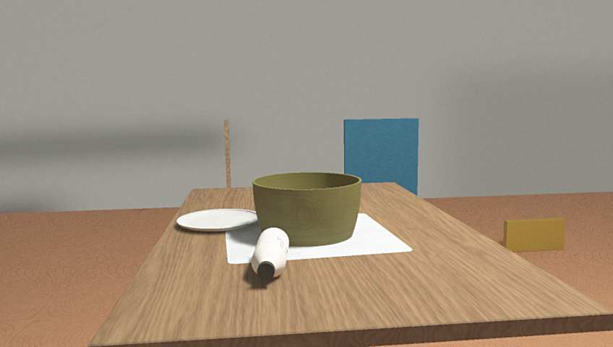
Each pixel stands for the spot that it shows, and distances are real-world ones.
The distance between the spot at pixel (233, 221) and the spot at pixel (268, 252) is 0.45 m.
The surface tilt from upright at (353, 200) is 5°.
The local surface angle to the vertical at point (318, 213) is 7°.
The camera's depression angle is 8°.
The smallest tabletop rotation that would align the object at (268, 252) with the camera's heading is 1°.
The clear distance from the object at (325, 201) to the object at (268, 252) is 0.06 m.
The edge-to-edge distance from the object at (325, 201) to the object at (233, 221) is 0.03 m.
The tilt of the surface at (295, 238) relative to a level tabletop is 74°.
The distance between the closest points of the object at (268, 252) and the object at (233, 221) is 0.20 m.
